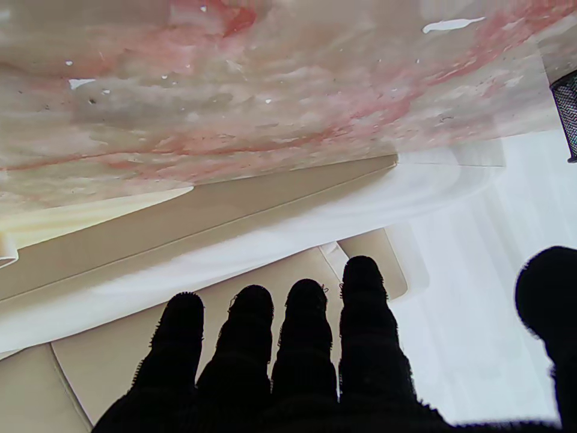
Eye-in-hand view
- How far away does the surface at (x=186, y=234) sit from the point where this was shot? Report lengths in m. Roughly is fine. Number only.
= 0.50
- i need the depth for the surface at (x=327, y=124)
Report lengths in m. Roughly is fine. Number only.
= 0.36
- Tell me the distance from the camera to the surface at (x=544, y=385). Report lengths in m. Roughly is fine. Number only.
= 0.58
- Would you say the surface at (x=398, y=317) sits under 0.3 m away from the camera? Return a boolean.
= False
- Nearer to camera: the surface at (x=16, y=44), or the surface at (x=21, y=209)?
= surface at (x=16, y=44)
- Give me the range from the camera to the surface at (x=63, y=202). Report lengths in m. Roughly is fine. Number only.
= 0.45
